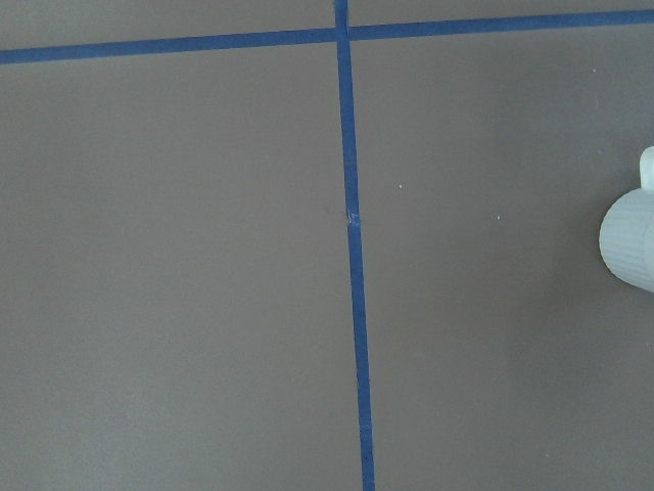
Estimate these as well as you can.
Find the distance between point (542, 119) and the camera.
35.4 cm

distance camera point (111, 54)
34.5 cm

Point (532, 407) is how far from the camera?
37.8 cm

